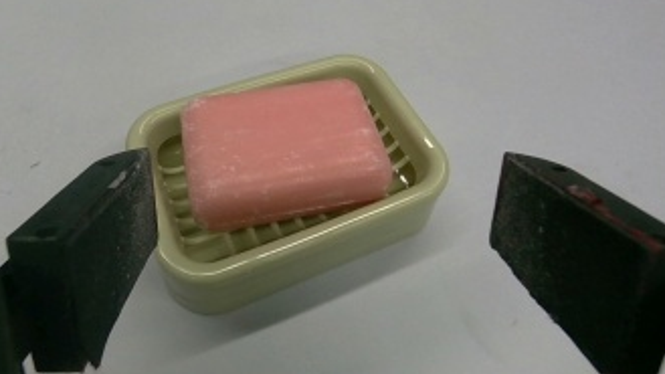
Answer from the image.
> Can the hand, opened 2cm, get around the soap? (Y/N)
N
